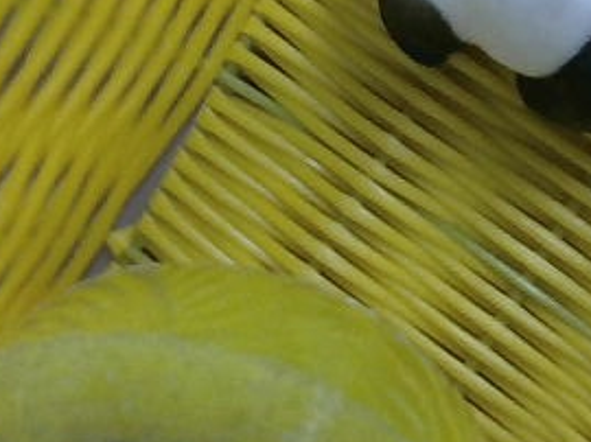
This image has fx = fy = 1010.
In camera coordinates, point (401, 108) has a depth of 203 millimeters.
As the crow flies, point (434, 416) to point (51, 165) is 96 millimeters.
From the lens, point (51, 165) is about 197 millimeters away.
The nearer to the camera, of point (434, 416) and point (535, 309), is point (434, 416).
Relative to the camera, point (270, 125) sits at a depth of 209 millimeters.
